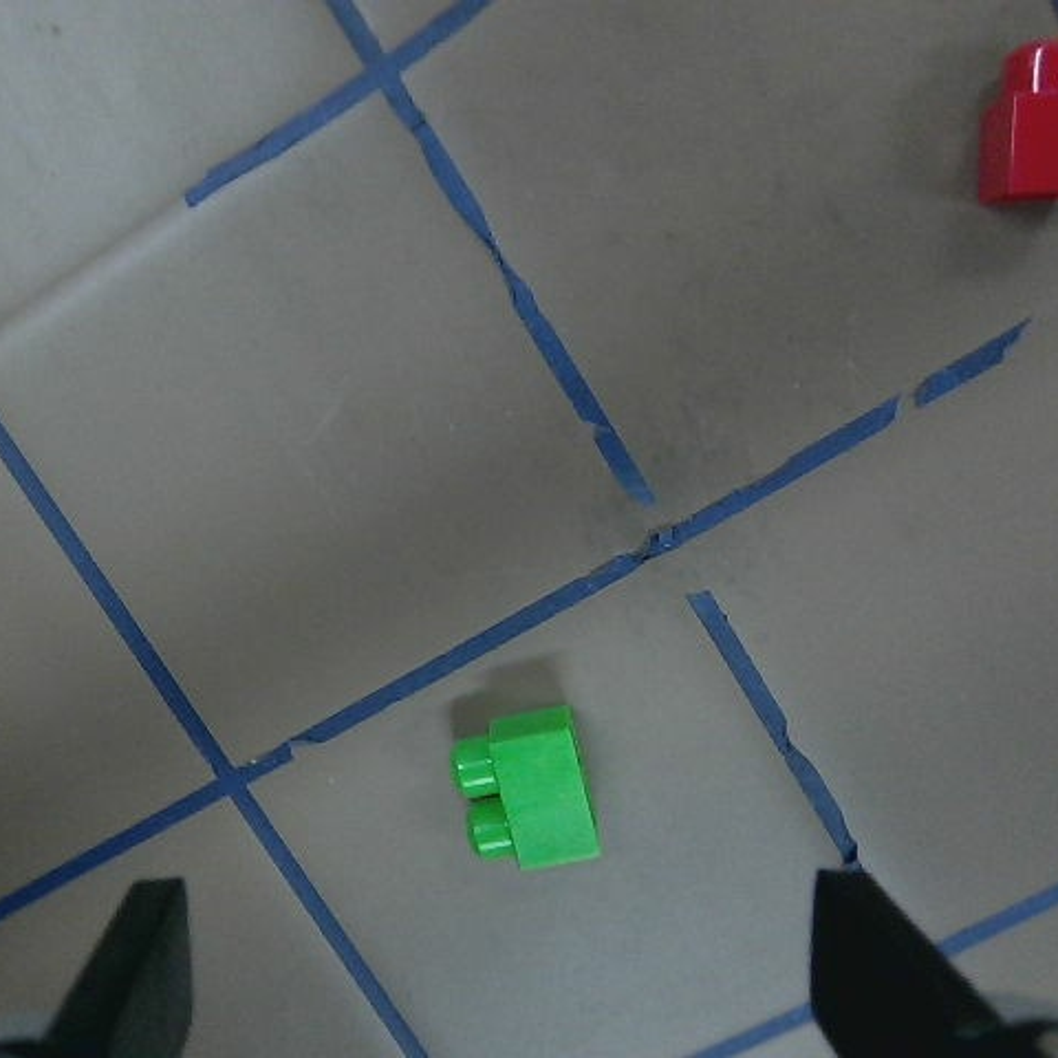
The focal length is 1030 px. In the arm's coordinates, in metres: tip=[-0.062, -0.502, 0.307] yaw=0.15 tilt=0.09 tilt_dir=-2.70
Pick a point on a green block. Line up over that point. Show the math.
Green block: at (519, 772)
Where the gripper would land: (507, 561)
Gap right in the picture ≈ 0.005 m
Gap up in the picture ≈ -0.090 m
Picture right, in the arm's axes = (cos(yaw), sin(yaw)) = (cos(0.15), sin(0.15)) = (0.989, 0.149)
Picture up, in the arm's axes = (-sin(yaw), cos(yaw)) = (-0.149, 0.989)
Move = gap right × picture right + gap up × picture up = 0.005 × (0.989, 0.149) + (-0.090) × (-0.149, 0.989) = (0.018, -0.088) m
New position = tip + move = (-0.062, -0.502) + (0.018, -0.088) = (-0.044, -0.590) m
Distance to move = √(0.018² + (-0.088)²) = 0.090 m
Lined up before the move (within 0.02 m)? 0.090 ≥ 0.02, so no
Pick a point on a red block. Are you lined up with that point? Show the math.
Red block: at (1043, 120)
Where the gripper would land: (507, 561)
Gap right in the picture ≈ 0.202 m
Gap up in the picture ≈ 0.173 m
Picture right, in the arm's axes = (cos(yaw), sin(yaw)) = (cos(0.15), sin(0.15)) = (0.989, 0.149)
Picture up, in the arm's axes = (-sin(yaw), cos(yaw)) = (-0.149, 0.989)
Move = gap right × picture right + gap up × picture up = 0.202 × (0.989, 0.149) + 0.173 × (-0.149, 0.989) = (0.174, 0.201) m
New position = tip + move = (-0.062, -0.502) + (0.174, 0.201) = (0.112, -0.301) m
Distance to move = √(0.174² + 0.201²) = 0.266 m
Lined up (within 0.02 m)? 0.266 ≥ 0.02, so no
